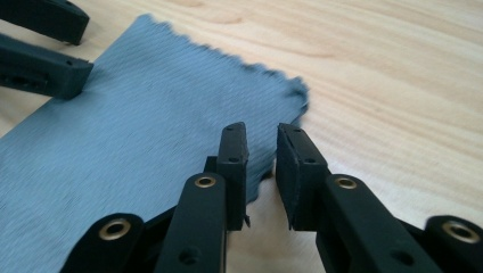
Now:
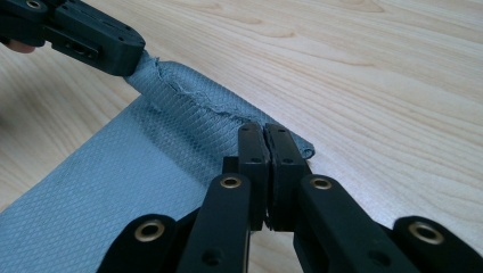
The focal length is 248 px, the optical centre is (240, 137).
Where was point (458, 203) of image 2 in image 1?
hidden
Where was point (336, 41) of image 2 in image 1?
[290, 28]
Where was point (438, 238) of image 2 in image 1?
on the gripper
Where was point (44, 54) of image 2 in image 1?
out of view
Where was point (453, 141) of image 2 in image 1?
[424, 144]
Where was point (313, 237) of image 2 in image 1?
on the gripper
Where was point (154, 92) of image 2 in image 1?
moved
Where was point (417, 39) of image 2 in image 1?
[377, 26]
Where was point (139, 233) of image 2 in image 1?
on the gripper
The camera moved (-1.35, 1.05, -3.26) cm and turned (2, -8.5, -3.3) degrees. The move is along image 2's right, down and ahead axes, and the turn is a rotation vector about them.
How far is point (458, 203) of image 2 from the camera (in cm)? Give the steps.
Same point in image 1: hidden, so can't triangulate
Depth by eye ~ 12.2 cm
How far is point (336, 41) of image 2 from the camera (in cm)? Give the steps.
Same point in image 1: (290, 28)
Lens distortion: small
Without the rotation = (290, 28) rotated by (-2, 8.5, 3.3) degrees = (335, 38)
Shift in y = 38 - 41 = -3 px, too small to triangulate
Depth by eye ~ 18.9 cm
